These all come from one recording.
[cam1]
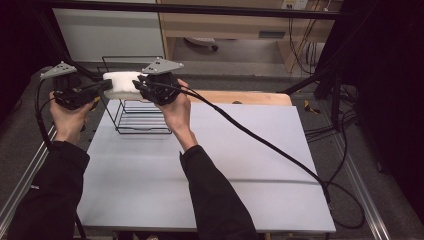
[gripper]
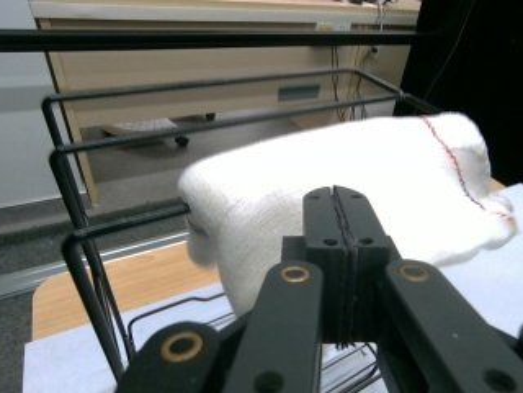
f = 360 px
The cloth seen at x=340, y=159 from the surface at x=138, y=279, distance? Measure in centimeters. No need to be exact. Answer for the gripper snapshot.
I get 37 cm.
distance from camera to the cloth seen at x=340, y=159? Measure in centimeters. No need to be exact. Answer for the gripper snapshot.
Its depth is about 14 cm.
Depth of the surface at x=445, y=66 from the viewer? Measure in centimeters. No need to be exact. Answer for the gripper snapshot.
It's roughly 134 cm from the lens.
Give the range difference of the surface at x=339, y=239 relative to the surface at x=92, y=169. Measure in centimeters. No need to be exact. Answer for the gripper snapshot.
-158 cm.
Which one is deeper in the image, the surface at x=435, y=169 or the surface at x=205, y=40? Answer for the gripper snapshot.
It's the surface at x=205, y=40.
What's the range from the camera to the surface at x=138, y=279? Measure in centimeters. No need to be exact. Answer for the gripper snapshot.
44 cm, roughly.
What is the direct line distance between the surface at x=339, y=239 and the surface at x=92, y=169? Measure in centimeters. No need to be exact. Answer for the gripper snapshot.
It's about 176 cm.
